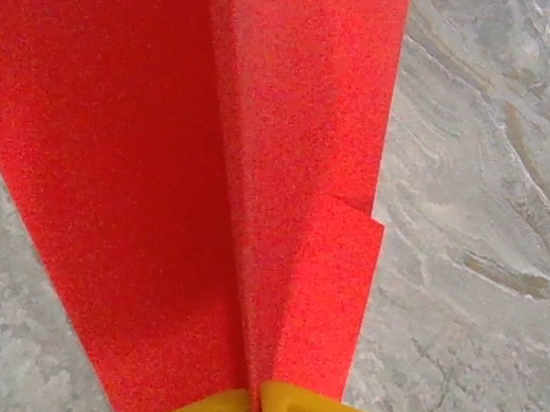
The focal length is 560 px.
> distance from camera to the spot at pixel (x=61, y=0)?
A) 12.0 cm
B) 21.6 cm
A
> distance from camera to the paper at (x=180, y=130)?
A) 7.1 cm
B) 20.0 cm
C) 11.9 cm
C
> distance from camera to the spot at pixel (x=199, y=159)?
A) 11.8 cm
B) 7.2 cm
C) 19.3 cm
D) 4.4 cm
A
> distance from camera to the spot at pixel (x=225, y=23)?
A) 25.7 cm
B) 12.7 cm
B
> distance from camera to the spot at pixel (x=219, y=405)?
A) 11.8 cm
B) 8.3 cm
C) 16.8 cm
B
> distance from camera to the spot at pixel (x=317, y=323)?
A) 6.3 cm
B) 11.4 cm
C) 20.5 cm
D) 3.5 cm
B
